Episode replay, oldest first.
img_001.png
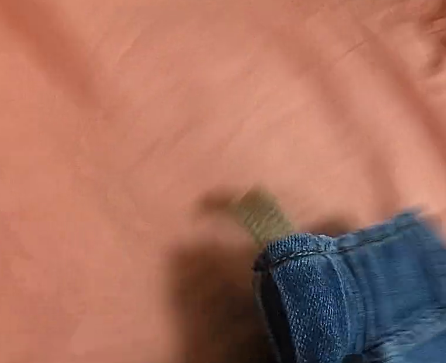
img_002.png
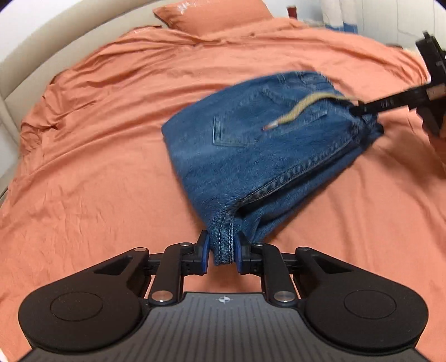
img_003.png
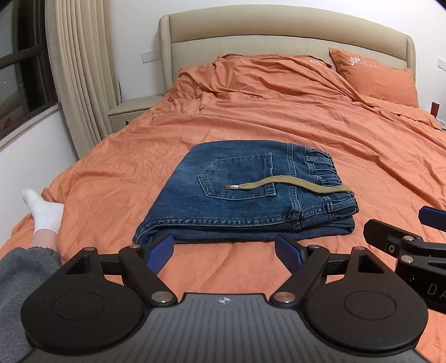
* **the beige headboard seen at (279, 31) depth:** 105.1 cm.
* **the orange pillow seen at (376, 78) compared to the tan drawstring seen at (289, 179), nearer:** The tan drawstring.
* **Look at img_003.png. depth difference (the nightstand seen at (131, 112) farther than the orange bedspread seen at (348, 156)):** 79.2 cm.
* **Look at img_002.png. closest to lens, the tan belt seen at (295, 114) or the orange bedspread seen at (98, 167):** The tan belt.
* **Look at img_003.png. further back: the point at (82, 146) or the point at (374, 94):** The point at (82, 146).
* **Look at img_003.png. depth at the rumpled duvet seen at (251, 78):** 93.7 cm.
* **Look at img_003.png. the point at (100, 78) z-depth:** 116.3 cm.
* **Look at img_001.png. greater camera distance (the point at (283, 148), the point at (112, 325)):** The point at (283, 148).
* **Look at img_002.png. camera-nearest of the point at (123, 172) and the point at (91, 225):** The point at (91, 225).
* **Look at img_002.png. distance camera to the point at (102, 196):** 31.7 cm.
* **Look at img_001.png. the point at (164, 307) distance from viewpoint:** 14.3 cm.
